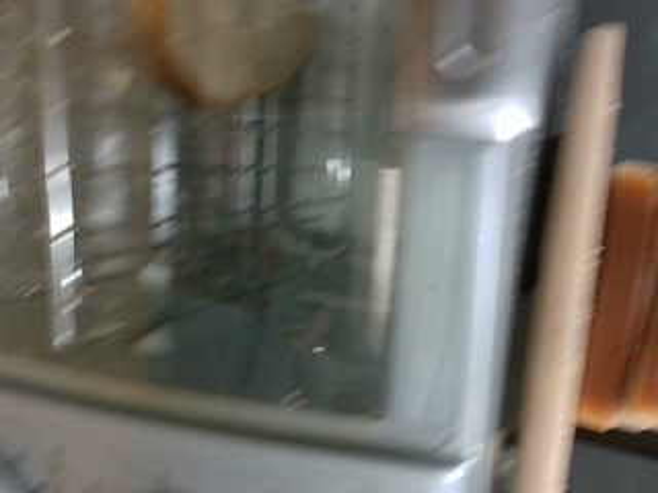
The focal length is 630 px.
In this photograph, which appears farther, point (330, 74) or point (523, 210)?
point (330, 74)

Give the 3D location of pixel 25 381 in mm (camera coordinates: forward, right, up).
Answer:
(177, -87, -38)

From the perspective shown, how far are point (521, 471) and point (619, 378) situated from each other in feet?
0.136

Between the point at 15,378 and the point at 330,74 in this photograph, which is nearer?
the point at 15,378

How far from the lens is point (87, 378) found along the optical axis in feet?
0.582

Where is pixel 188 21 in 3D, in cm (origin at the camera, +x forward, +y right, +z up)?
(18.9, -4.5, 6.6)

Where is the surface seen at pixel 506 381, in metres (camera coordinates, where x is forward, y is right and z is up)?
(0.181, 0.048, -0.039)

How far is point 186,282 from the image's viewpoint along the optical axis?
0.286m

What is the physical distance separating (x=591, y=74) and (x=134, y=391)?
0.165m

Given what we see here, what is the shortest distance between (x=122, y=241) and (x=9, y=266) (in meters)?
0.052

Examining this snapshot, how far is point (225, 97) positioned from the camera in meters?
0.210

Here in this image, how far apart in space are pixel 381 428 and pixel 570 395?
5.4 centimetres

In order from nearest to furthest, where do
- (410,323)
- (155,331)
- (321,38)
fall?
(410,323), (155,331), (321,38)

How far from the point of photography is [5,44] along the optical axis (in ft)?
0.727

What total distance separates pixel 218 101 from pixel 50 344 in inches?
3.63

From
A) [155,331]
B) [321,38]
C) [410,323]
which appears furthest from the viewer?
[321,38]

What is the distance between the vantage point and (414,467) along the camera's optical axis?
15.6cm

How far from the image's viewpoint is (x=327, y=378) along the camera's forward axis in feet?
0.561

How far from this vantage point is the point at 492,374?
0.532 feet

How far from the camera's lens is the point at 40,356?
0.184 metres

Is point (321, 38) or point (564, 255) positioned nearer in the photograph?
point (564, 255)

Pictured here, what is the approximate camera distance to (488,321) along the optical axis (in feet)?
0.516

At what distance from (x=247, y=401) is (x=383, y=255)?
0.177 ft
